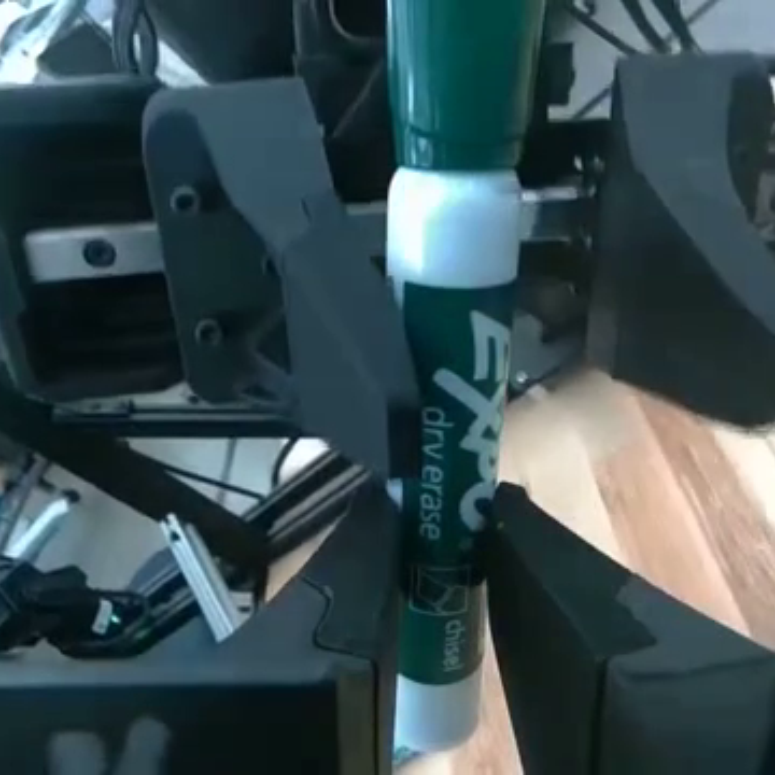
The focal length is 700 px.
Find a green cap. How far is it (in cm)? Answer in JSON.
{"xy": [463, 41], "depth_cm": 7.0}
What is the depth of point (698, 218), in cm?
9.8
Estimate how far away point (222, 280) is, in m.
0.128
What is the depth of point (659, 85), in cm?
12.0
